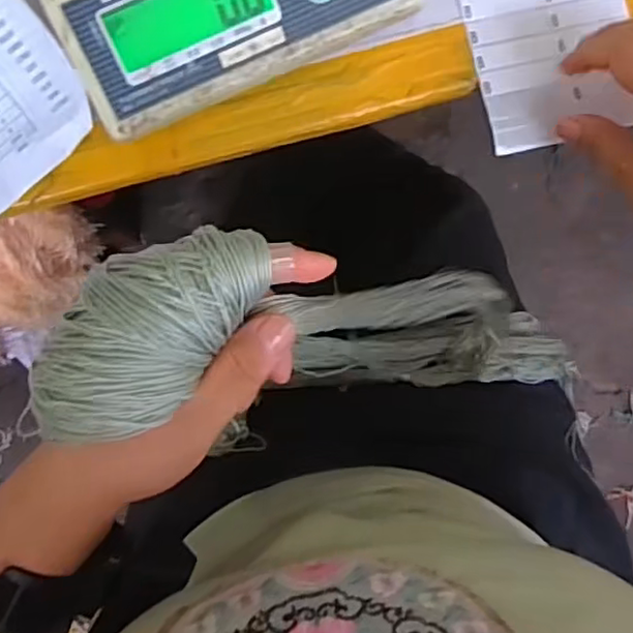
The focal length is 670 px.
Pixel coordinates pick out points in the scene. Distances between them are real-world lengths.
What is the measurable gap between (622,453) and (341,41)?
2.899ft

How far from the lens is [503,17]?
420mm

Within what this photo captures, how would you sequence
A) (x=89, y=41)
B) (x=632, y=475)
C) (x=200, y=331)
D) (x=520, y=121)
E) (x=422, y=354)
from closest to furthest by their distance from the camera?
(x=200, y=331) < (x=89, y=41) < (x=520, y=121) < (x=422, y=354) < (x=632, y=475)

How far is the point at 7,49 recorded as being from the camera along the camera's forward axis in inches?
15.88

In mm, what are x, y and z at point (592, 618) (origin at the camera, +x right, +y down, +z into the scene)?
(107, 117, 260)

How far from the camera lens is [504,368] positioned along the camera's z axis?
0.53 m

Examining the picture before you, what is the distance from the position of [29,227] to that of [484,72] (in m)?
0.43

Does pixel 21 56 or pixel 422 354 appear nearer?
pixel 21 56

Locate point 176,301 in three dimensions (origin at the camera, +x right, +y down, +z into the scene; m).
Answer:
(-0.052, -0.006, 0.248)

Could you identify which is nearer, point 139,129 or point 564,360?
point 139,129

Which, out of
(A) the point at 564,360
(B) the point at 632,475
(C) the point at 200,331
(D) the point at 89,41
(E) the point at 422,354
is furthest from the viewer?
(B) the point at 632,475

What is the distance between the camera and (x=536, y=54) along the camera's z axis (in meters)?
0.42

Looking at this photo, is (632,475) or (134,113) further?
(632,475)

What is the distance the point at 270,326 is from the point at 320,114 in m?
0.20

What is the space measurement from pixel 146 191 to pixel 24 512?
2.711ft

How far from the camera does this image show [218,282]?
257mm

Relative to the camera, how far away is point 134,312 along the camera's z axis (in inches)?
9.67

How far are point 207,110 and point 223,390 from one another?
216 millimetres

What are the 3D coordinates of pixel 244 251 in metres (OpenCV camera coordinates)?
(-0.028, -0.025, 0.260)

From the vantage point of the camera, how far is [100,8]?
0.36 m

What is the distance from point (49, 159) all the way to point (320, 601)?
0.971 ft

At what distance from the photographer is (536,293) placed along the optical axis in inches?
43.20

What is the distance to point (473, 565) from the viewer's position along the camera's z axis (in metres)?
0.29
